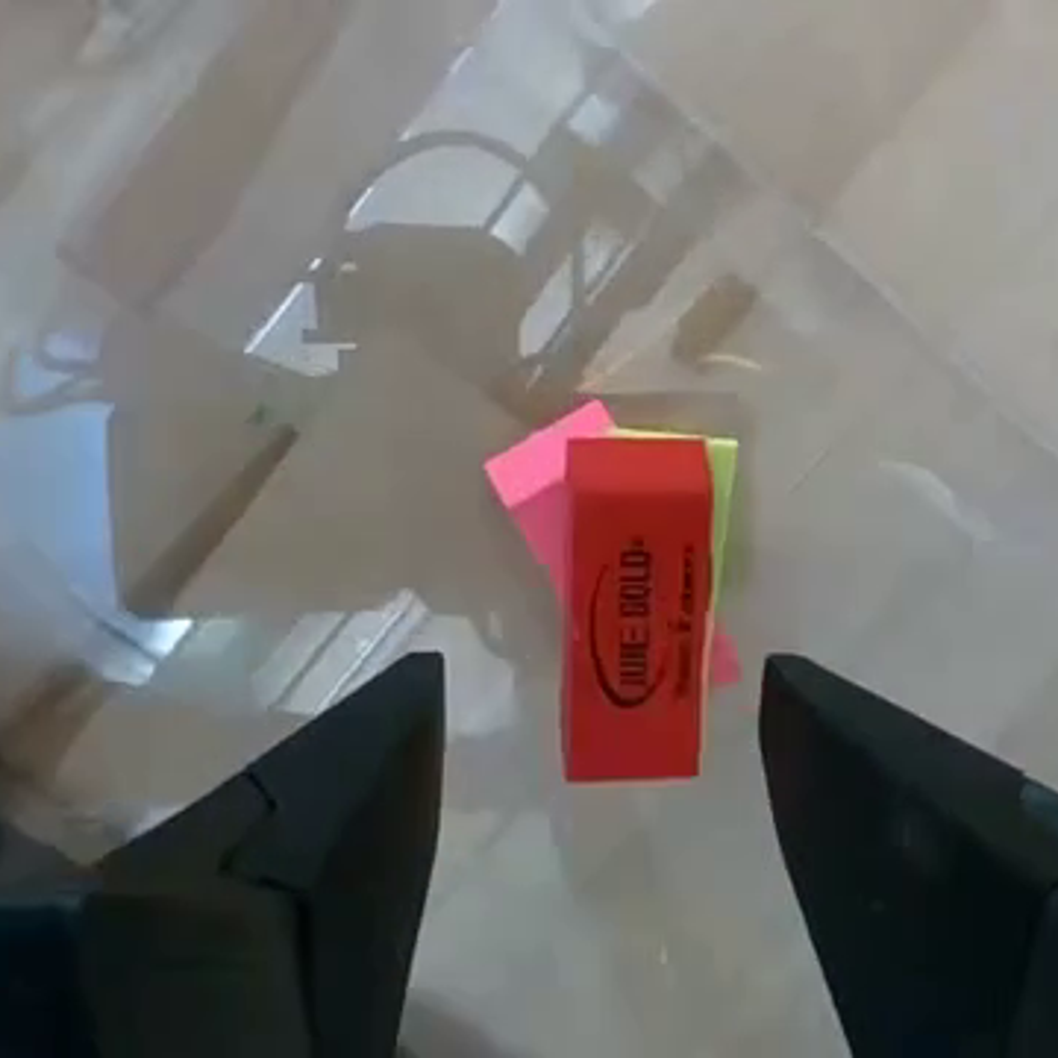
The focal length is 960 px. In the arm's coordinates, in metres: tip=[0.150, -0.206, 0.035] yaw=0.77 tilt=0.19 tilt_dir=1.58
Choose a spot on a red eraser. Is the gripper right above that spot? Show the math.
Red eraser: pixel (636, 615)
Spot straight below the gripper: (585, 642)
Gap right in the picture ≈ 0.007 m
Gap up in the picture ≈ 0.003 m
Picture right, in the arm's axes = (cos(yaw), sin(yaw)) = (cos(0.77), sin(0.77)) = (0.718, 0.696)
Picture up, in the arm's axes = (-sin(yaw), cos(yaw)) = (-0.696, 0.718)
Move = gap right × picture right + gap up × picture up = 0.007 × (0.718, 0.696) + 0.003 × (-0.696, 0.718) = (0.003, 0.007) m
New position = tip + move = (0.150, -0.206) + (0.003, 0.007) = (0.153, -0.199) m
Distance to move = √(0.003² + 0.007²) = 0.008 m
Lined up (within 0.02 m)? 0.008 < 0.02, so yes
